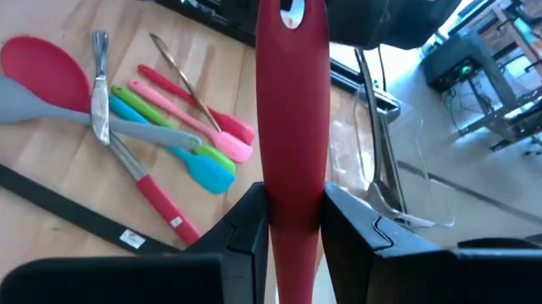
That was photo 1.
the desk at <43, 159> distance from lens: 31.1 centimetres
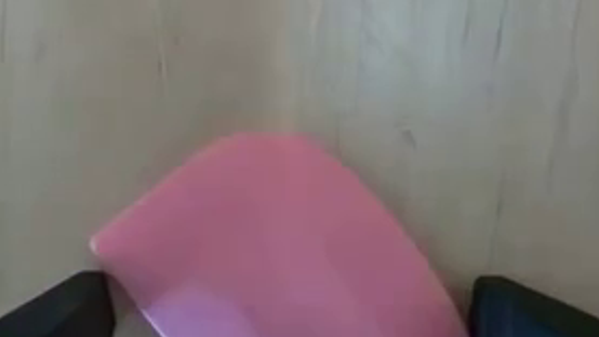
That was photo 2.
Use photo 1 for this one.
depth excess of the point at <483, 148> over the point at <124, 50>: 266.1 centimetres
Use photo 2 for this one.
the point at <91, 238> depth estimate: 9.5 centimetres
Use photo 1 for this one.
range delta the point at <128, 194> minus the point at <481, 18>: -296.8 centimetres
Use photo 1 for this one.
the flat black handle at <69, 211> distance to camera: 29.7 centimetres
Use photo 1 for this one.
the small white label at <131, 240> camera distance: 31.1 centimetres
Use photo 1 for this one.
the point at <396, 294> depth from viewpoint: 5.5 centimetres
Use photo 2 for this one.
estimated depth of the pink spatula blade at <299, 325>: 10.1 centimetres
